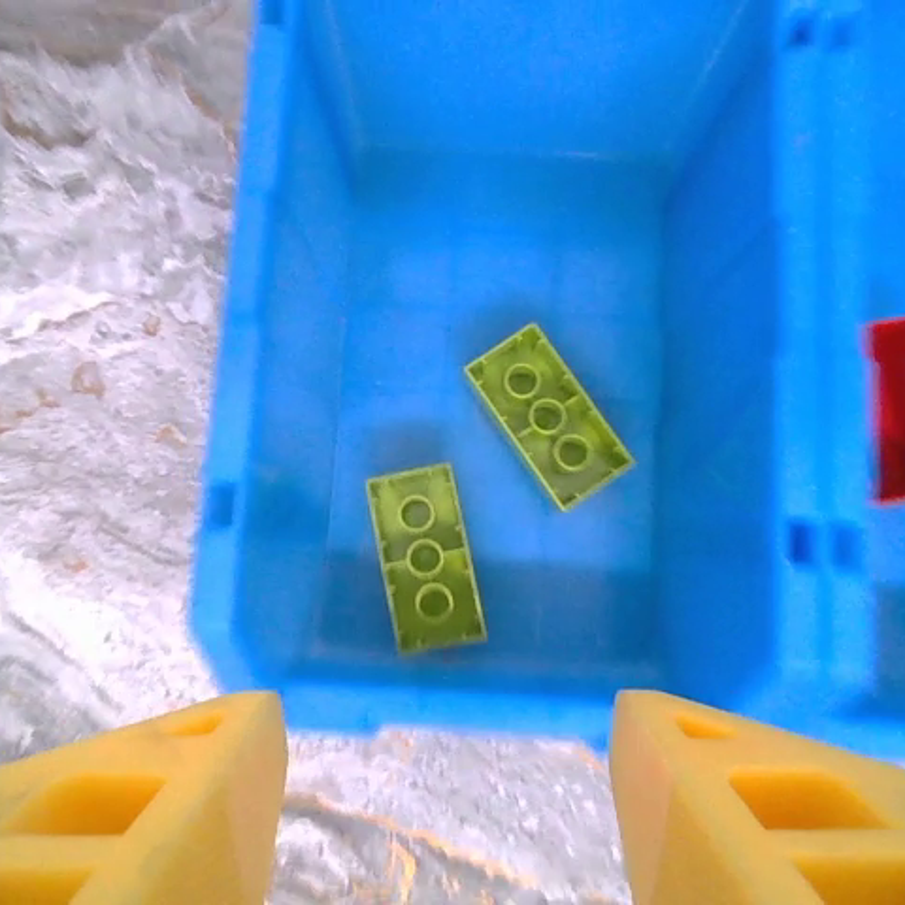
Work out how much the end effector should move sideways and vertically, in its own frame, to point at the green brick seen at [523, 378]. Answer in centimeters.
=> right: 2.9 and down: 2.2
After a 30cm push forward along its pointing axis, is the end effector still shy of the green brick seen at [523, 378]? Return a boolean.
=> False
